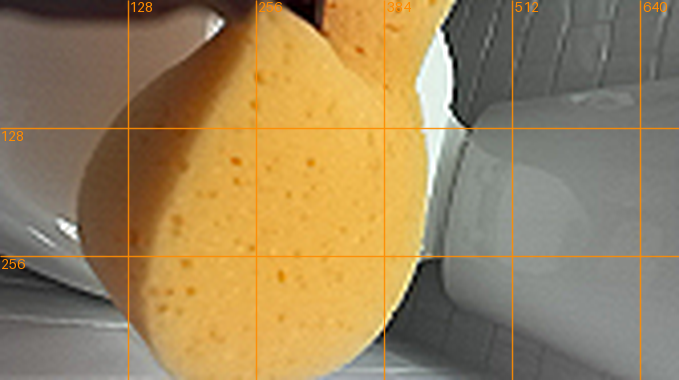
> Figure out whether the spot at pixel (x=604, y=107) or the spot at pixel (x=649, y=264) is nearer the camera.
the spot at pixel (x=649, y=264)
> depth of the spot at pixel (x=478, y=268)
about 50.9 centimeters
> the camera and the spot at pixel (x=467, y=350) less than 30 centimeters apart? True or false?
false
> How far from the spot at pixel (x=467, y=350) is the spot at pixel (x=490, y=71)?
about 59.5 centimeters
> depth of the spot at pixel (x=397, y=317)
about 73.1 centimeters
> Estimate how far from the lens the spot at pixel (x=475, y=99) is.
about 80.4 centimeters
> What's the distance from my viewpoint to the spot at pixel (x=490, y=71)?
about 80.3 centimeters
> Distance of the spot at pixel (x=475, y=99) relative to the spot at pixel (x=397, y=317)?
about 51.2 centimeters
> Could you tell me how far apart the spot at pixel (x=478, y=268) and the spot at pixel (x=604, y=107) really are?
about 27.5 centimeters
